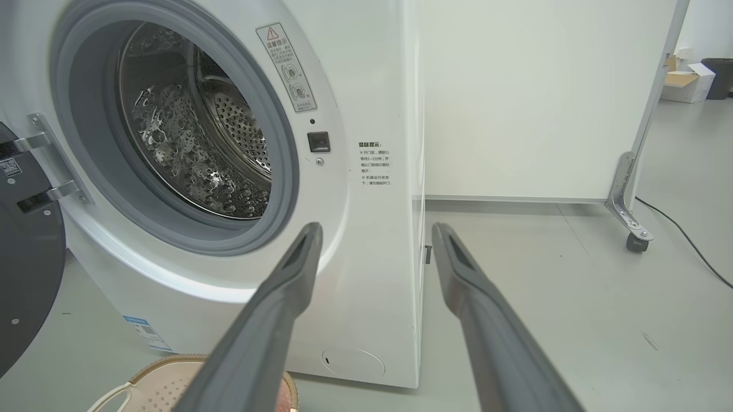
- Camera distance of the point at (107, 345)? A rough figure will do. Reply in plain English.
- In camera coordinates, the point at (107, 345) has a depth of 24 in.
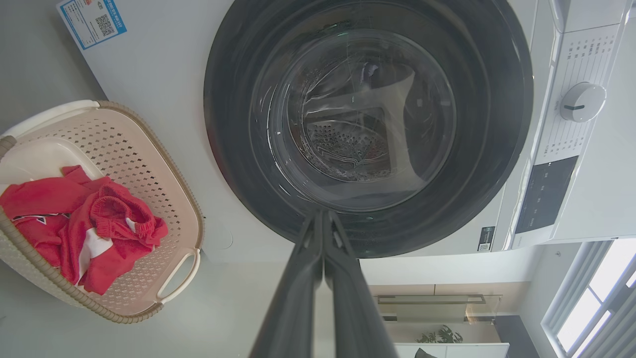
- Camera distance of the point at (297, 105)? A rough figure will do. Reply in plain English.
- In camera coordinates, the point at (297, 105) has a depth of 16 in.
